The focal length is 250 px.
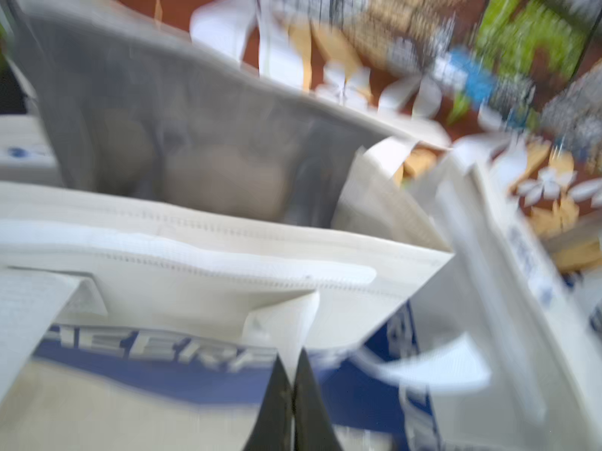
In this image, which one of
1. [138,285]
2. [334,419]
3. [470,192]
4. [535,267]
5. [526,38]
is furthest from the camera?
[526,38]

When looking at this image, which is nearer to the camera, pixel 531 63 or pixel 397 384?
pixel 397 384

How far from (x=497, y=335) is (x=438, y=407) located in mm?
65

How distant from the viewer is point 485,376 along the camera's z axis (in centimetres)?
17.0

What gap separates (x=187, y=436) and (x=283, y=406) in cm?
29.1

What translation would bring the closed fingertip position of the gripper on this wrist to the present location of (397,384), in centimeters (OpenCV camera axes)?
(8.1, 7.2, 11.5)

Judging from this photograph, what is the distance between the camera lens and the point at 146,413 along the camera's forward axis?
0.883ft

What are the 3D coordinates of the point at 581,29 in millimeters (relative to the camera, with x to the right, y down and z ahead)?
(360, -237, 331)

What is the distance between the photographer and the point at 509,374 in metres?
0.16

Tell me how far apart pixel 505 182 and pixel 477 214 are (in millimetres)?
493

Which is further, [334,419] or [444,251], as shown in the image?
[334,419]

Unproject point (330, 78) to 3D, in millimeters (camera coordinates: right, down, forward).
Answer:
(48, -228, 417)

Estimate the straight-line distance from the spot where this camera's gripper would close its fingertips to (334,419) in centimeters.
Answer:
22.2

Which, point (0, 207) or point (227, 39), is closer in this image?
point (0, 207)

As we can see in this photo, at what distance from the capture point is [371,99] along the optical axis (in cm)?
43.9

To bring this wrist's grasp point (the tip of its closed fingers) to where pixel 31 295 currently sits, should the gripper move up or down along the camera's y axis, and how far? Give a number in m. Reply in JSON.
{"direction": "up", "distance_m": 0.028}

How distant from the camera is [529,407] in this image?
151 mm

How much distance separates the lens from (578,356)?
0.15 m

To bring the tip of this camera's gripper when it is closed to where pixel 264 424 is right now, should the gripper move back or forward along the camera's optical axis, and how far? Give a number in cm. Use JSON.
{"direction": "back", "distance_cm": 3.4}

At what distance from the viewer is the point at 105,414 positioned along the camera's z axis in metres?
0.26

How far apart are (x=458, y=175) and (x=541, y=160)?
466mm

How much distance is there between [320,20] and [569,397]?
0.43 m

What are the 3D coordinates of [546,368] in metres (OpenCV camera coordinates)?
(0.140, 0.076, 0.150)

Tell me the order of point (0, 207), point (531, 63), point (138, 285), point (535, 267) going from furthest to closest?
point (531, 63) > point (535, 267) > point (138, 285) > point (0, 207)

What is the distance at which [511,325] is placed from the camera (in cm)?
16.7

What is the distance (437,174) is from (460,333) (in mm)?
123

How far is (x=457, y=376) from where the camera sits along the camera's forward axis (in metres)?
0.18
